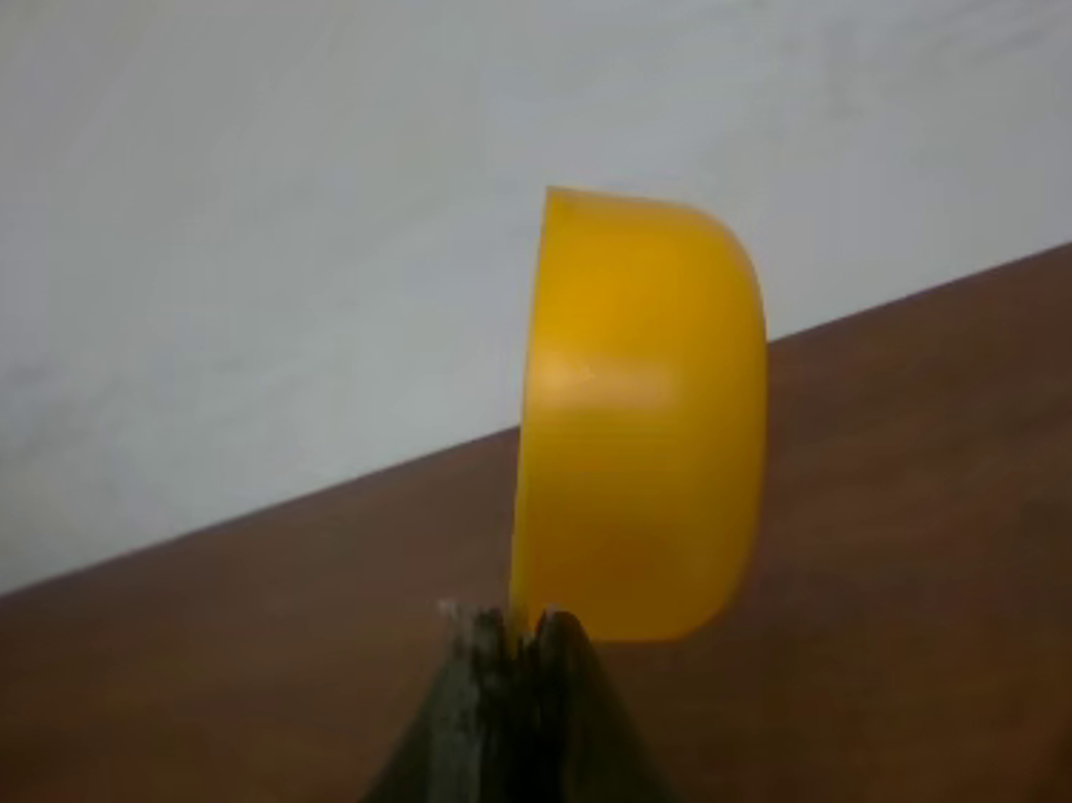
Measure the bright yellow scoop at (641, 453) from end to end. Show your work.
Physical size: about 5.4 cm
Edges: (625, 638), (663, 205)
Size in pixels = sqrt((663 - 625)^2 + (638 - 205)^2) = 435 px
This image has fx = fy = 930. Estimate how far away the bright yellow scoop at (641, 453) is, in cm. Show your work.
Depth = focal length * physical size / size in pixels = 930 * 5.4 / 435 = 11.5 cm
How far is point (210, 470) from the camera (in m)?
0.665
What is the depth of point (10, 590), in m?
0.813
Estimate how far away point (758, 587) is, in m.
0.402
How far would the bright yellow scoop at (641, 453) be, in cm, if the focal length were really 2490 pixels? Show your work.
Depth = focal length * physical size / size in pixels = 2490 * 5.4 / 435 = 30.9 cm
